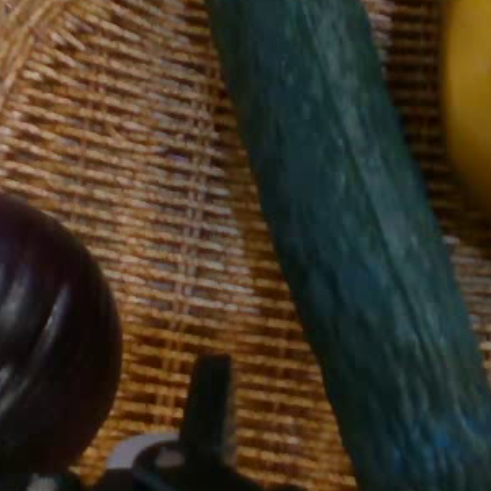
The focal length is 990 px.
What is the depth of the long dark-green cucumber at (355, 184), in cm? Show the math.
Real span ≈ 3.8 cm
Edge pixels: (264, 216), (416, 164)
Span in pixels = √((416 - 264)² + (216 - 164)²) = 161 px
Distance from the camera = focal length · real span / span in pixels = 990 · 3.8 / 161 = 23.4 cm
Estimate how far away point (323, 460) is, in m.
0.258
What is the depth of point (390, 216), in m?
0.224
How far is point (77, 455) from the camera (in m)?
0.229
